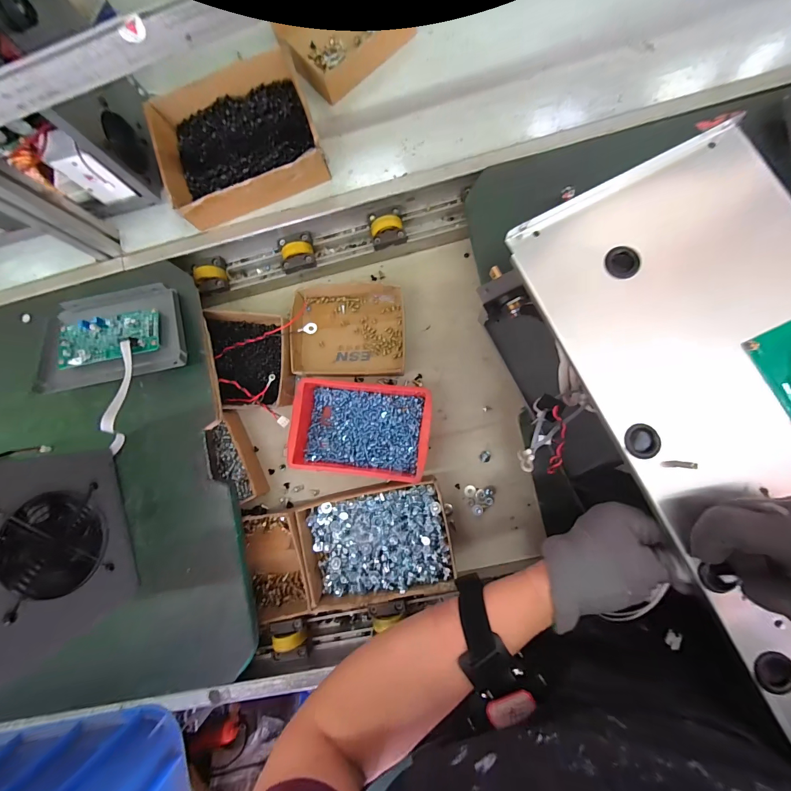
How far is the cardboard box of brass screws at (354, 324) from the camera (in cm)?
54.0
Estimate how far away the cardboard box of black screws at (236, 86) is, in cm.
49.3
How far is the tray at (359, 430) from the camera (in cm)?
51.1
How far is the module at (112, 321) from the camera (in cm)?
48.3
